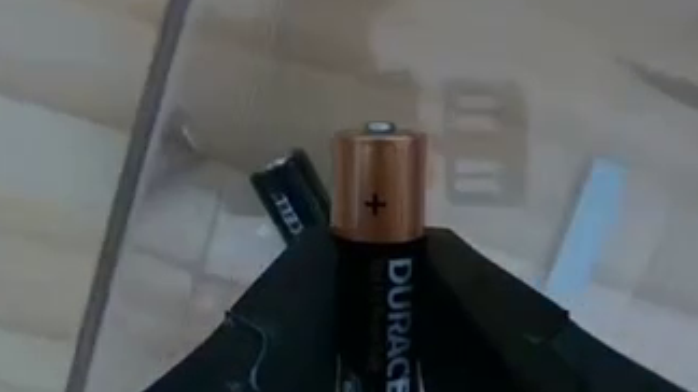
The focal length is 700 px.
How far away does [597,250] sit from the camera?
17.7 cm

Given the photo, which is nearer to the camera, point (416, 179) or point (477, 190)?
point (416, 179)

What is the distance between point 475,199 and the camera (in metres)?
0.172

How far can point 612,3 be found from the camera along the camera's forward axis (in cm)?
16.2

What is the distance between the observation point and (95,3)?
155 millimetres

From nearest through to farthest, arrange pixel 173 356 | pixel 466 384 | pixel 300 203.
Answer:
1. pixel 466 384
2. pixel 300 203
3. pixel 173 356

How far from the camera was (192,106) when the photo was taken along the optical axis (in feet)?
0.532

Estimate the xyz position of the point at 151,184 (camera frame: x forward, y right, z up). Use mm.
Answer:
(166, -47, 3)

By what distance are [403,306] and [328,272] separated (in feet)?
0.049

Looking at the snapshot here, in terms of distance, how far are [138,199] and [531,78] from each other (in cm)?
9.7

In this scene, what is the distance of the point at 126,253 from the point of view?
0.557 ft

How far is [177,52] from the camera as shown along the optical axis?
0.521ft

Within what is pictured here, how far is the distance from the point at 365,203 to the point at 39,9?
0.103 metres

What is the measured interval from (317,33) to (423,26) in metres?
0.024

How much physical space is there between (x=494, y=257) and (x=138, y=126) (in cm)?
9.1

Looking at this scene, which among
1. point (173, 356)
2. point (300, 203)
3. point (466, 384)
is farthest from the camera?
point (173, 356)

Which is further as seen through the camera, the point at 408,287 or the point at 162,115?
the point at 162,115

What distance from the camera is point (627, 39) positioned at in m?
0.165

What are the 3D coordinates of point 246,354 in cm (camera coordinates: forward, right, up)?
(6.7, -1.0, -1.5)

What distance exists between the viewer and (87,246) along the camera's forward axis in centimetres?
16.9

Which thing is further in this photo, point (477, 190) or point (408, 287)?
point (477, 190)

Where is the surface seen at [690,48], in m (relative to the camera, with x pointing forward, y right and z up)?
(0.166, 0.080, 0.035)

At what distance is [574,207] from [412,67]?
0.052 metres
